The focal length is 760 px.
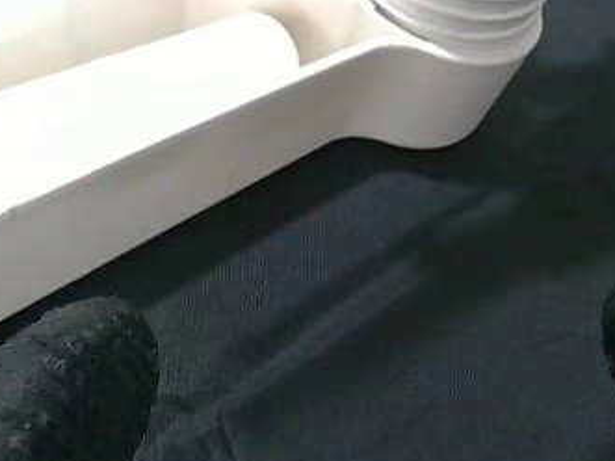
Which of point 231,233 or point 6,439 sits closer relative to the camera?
point 6,439

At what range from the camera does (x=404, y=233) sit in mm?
211

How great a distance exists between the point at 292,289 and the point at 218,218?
0.028 metres

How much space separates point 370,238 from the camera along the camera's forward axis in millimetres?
208

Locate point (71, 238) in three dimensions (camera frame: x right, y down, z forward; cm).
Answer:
(-5.0, 0.2, 16.1)

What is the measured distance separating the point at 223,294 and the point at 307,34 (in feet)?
0.244

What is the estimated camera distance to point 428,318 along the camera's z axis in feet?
0.642

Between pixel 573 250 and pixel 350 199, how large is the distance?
69 mm

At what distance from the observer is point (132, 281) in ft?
0.599

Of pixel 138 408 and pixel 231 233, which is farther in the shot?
pixel 231 233

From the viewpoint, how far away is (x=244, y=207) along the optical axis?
204mm

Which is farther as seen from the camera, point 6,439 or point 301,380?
point 301,380

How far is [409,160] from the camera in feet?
0.750

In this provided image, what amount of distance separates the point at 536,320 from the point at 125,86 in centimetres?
12.1

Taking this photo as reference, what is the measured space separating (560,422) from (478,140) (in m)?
0.096

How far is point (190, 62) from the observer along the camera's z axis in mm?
179

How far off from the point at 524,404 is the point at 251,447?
70 millimetres

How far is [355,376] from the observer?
0.595 feet

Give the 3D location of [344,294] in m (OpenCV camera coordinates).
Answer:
(0.009, 0.017, 0.195)

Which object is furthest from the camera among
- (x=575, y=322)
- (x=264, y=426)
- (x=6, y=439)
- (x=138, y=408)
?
(x=575, y=322)

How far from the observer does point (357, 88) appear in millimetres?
201

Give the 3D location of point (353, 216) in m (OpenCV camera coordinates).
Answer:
(0.013, -0.004, 0.211)

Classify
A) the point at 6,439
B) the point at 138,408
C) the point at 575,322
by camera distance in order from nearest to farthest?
the point at 6,439 → the point at 138,408 → the point at 575,322
